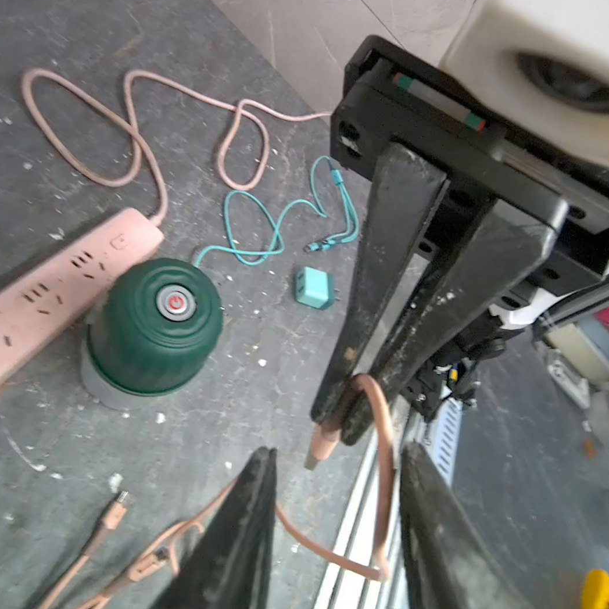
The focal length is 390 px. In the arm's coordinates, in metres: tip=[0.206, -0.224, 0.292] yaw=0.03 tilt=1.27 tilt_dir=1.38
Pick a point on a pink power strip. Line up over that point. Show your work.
Pink power strip: pixel (21, 303)
Spot straight below the gripper: (102, 567)
Error right in the picture ≈ -0.114 m
Error up in the picture ≈ 0.140 m
Picture right, in the arm's axes = (cos(yaw), sin(yaw)) = (cos(0.03), sin(0.03)) = (1.000, 0.030)
Picture up, in the arm's axes = (-sin(yaw), cos(yaw)) = (-0.030, 1.000)
Move = error right * picture right + error up * picture up = -0.114 * (1.000, 0.030) + 0.140 * (-0.030, 1.000) = (-0.118, 0.137) m
New position = tip + move = (0.206, -0.224) + (-0.118, 0.137) = (0.088, -0.087) m
Distance to move = sqrt((-0.118)^2 + 0.137^2) = 0.181 m
Lined up before the move (within 0.02 m)? 0.181 >= 0.02, so no
